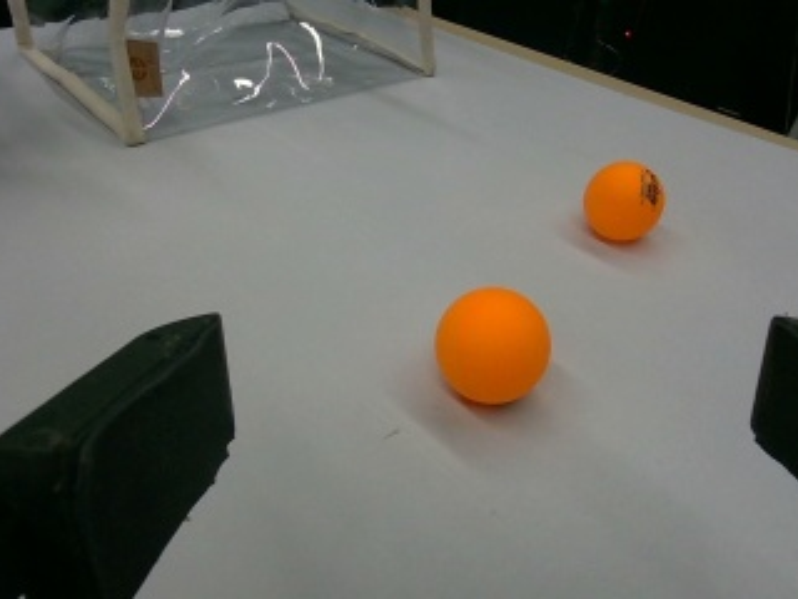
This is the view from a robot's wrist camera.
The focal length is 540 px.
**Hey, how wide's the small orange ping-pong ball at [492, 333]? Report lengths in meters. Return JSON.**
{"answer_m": 0.038}

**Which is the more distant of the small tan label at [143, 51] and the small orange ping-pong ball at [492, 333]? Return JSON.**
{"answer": "small tan label"}

